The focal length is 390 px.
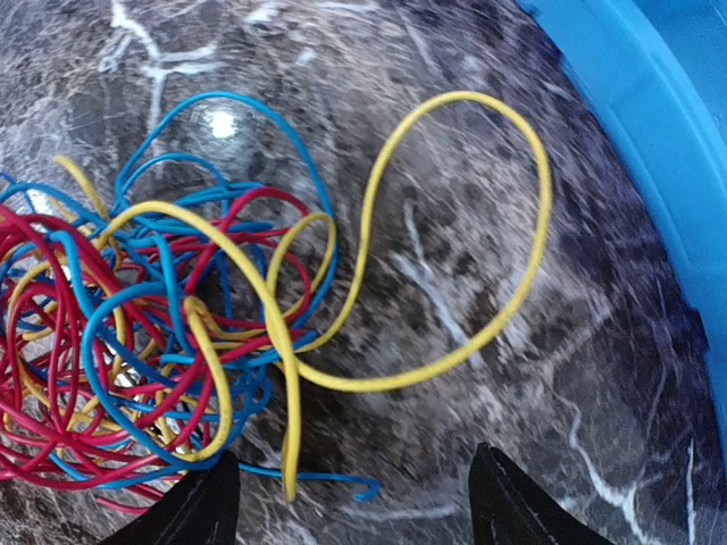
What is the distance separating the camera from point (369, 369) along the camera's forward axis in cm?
12.4

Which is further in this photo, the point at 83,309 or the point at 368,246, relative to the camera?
the point at 368,246

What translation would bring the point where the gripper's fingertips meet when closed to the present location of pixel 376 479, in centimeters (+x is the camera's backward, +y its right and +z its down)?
(-2.7, 0.8, 1.9)

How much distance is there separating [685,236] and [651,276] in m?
0.03

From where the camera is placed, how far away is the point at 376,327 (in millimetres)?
125

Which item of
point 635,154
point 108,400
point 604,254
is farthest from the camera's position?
point 604,254

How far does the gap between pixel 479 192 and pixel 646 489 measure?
0.16m

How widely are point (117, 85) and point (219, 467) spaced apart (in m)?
0.15

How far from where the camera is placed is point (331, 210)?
0.13m

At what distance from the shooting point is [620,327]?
13.0 centimetres

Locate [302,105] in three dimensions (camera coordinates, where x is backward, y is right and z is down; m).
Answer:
(-0.130, -0.018, -0.060)

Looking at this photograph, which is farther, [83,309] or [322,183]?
[322,183]

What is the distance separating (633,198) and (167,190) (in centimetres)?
18.5

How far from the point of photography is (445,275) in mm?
128

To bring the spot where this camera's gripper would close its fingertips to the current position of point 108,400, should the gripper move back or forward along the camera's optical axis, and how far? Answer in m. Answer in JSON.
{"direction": "back", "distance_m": 0.033}

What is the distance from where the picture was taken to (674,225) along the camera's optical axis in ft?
0.35

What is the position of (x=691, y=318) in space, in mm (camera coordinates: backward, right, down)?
(-132, 157, 21)

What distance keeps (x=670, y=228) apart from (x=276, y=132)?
0.490ft

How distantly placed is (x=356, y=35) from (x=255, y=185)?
7.5 centimetres

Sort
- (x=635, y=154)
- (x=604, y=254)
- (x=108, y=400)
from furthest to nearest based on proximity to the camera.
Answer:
1. (x=604, y=254)
2. (x=635, y=154)
3. (x=108, y=400)

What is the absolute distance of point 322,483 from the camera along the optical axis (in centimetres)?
12.0

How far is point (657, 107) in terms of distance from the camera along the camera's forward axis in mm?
90

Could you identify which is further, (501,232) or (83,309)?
(501,232)

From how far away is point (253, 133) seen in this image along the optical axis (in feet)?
0.42

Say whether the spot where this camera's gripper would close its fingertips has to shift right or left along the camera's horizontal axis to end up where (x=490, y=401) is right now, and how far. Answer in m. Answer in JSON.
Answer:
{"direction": "right", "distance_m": 0.047}

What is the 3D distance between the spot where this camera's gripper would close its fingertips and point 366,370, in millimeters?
37

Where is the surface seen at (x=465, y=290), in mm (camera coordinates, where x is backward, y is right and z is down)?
(-128, 38, 5)
